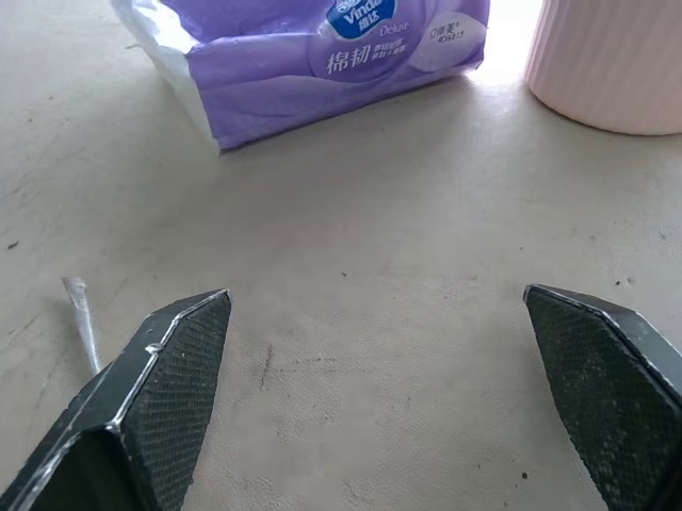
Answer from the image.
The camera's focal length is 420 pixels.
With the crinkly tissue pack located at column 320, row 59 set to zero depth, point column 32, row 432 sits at -5.1 centimetres.
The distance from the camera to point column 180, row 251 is 12.7 centimetres.
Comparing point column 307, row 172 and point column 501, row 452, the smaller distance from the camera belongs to point column 501, row 452.
